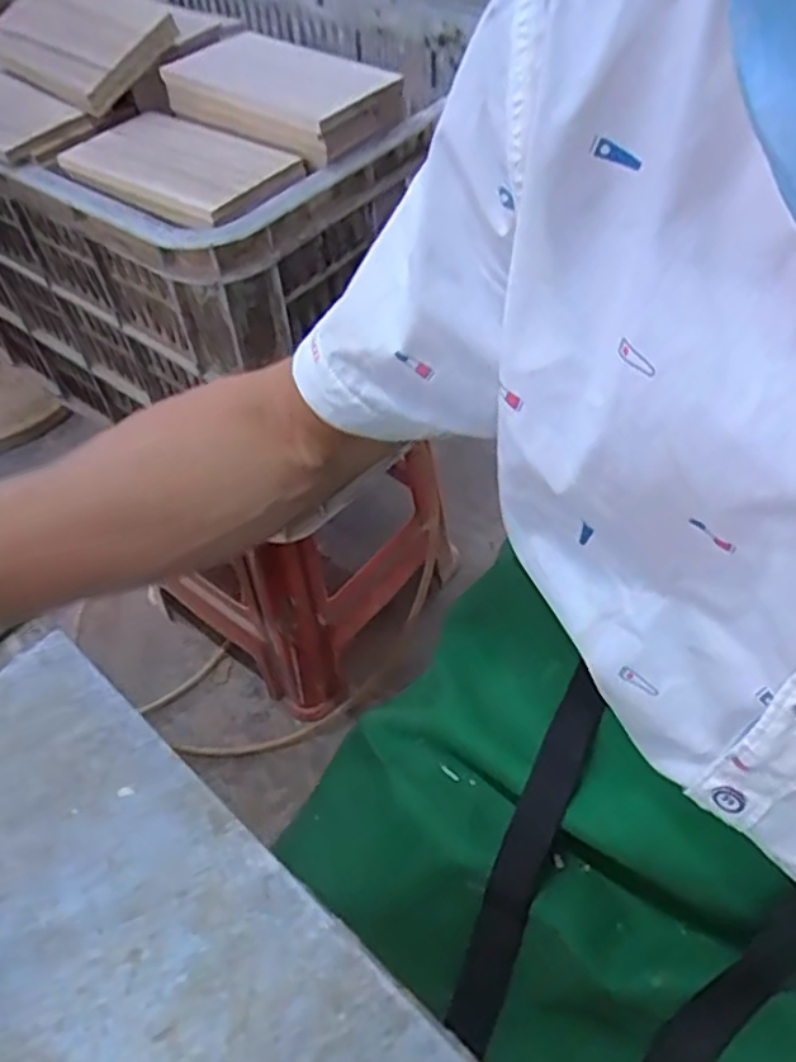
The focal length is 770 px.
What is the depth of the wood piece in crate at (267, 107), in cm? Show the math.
Opposite edges: (163, 66), (387, 129)
Actual size ≈ 16.6 cm
Apparent size = √((387 − 163)² + (129 − 66)²) = 233 px
Distance = focal length × actual size ÷ apparent size = 770 × 16.6 ÷ 233 = 54.9 cm
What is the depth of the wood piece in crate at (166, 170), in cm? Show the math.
Opposite edges: (57, 156), (305, 175)
Actual size ≈ 16.8 cm
Apparent size = √((305 − 57)² + (175 − 156)²) = 249 px
Distance = focal length × actual size ÷ apparent size = 770 × 16.8 ÷ 249 = 52.0 cm
